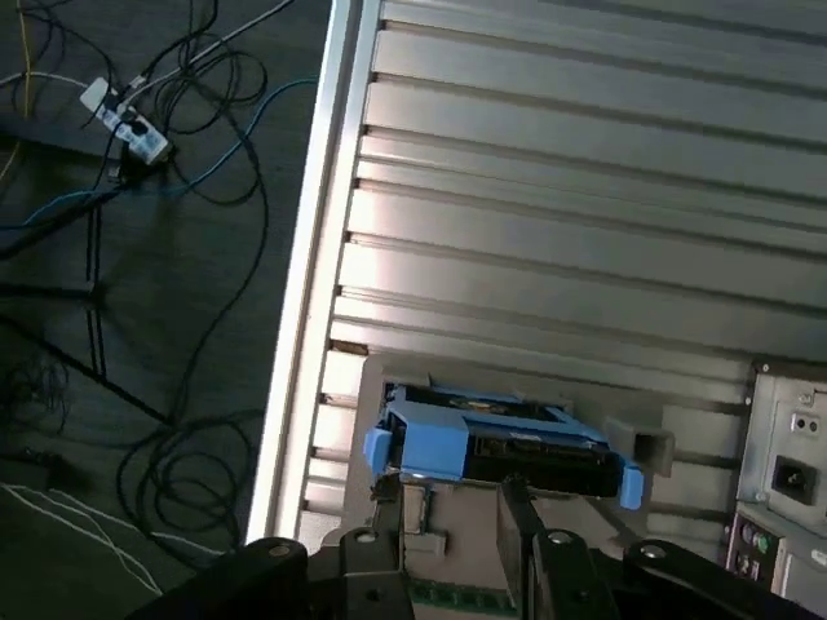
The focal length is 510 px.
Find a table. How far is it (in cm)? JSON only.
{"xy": [582, 193], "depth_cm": 37.1}
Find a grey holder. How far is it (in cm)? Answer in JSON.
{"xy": [452, 379], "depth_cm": 36.3}
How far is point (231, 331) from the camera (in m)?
1.202
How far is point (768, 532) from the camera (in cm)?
32.2
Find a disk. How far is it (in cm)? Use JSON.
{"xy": [496, 446], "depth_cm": 21.6}
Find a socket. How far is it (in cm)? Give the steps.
Location: (787, 478)
Edge pixels: (787, 496), (804, 464)
Span in pixels = sqrt((804 - 787)**2 + (496 - 464)**2) = 36 px
True span ~ 2.4 cm
Distance = focal length * true span / span in pixels = 510 * 2.4 / 36 = 34.0 cm
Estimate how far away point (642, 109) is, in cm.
37.0
